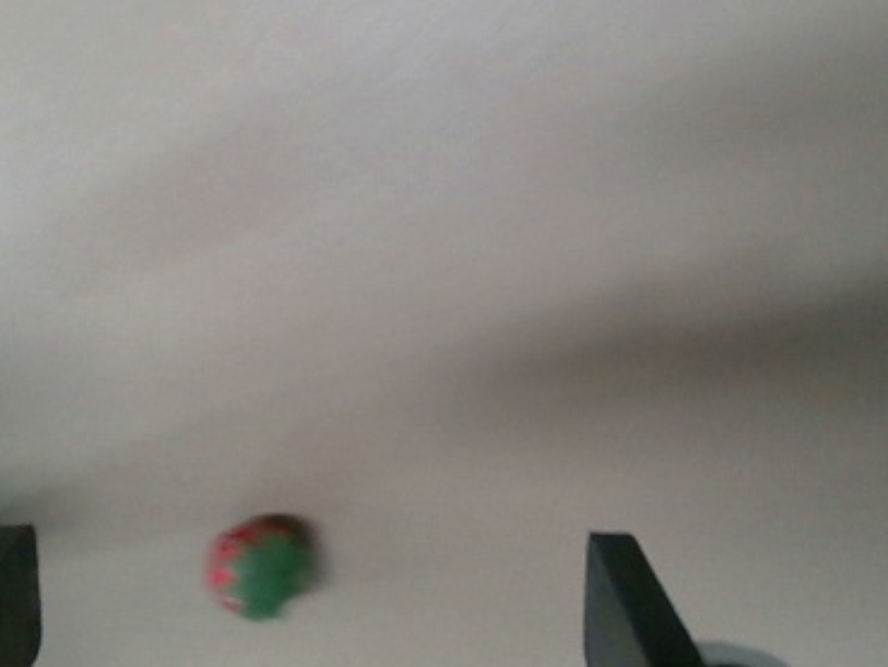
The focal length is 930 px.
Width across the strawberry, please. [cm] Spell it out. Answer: Four centimetres
